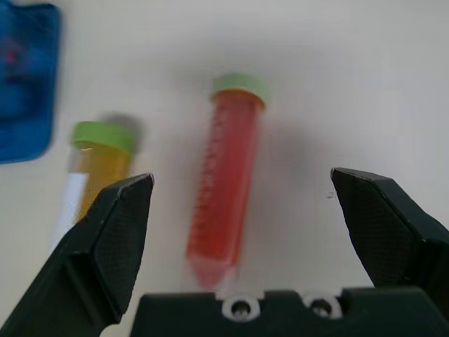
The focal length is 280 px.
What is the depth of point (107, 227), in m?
0.07
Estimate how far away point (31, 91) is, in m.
0.18
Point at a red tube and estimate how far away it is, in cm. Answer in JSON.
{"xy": [226, 185], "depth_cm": 14.6}
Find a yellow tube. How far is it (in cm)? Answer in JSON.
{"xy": [95, 165], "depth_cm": 16.1}
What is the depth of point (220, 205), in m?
0.14
